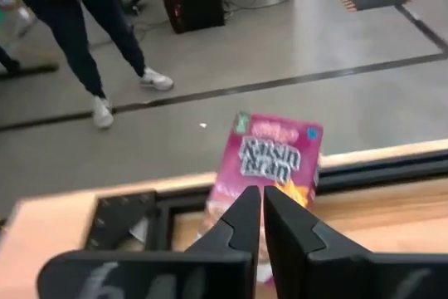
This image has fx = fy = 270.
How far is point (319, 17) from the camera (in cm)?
218.3
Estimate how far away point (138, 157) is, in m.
1.483
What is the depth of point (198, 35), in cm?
229.6
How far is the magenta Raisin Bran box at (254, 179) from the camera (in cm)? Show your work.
Physical size ≈ 7.3 cm
Endpoints: (218, 173), (315, 190)
Apparent size = sqrt((315 - 218)^2 + (190 - 173)^2) = 98 px
Distance = focal length * physical size / apparent size = 270 * 7.3 / 98 = 20.1 cm
